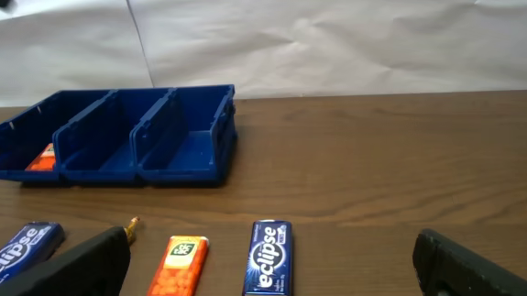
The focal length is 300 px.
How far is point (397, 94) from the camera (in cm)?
59.5
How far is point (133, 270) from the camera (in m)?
0.284
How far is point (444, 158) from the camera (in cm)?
41.1
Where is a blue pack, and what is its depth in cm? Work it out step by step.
Pixel: (268, 261)
Endpoints: (247, 259), (290, 259)
Span in pixels = 290 − 247 = 43 px
Actual span ≈ 3.7 cm
Depth = focal length × actual span / span in pixels = 300 × 3.7 / 43 = 25.8 cm
